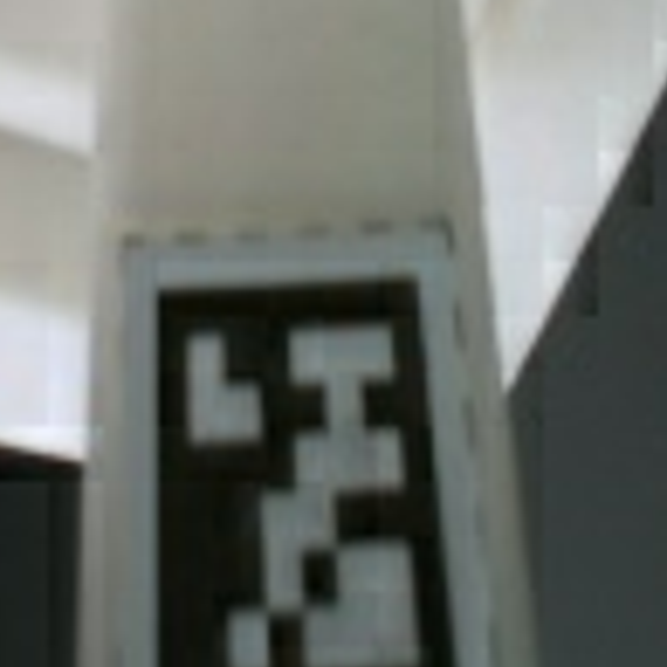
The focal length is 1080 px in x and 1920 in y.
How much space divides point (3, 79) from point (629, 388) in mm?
132

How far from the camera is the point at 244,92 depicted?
3.13 inches

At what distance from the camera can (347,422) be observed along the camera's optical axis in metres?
0.073

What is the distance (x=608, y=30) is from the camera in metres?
0.127

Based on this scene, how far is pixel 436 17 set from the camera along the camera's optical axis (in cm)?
8.3

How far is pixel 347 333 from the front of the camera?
0.246 feet

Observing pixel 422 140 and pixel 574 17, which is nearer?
pixel 422 140

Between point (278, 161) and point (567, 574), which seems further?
point (567, 574)

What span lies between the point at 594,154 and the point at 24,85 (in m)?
0.070

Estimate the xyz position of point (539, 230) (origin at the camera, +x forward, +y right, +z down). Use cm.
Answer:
(14.4, 2.7, -0.8)

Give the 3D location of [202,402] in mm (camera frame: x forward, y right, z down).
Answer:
(72, -9, 3)

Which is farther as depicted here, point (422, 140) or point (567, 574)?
point (567, 574)

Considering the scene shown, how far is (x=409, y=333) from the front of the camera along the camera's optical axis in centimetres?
7.6

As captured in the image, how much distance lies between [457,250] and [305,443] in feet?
0.046

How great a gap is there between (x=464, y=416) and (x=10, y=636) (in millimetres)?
193

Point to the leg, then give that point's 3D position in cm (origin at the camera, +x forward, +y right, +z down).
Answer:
[299,250], at (7.6, -0.2, -0.3)

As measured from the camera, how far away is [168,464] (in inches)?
2.80

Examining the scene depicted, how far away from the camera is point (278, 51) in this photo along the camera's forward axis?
0.081m
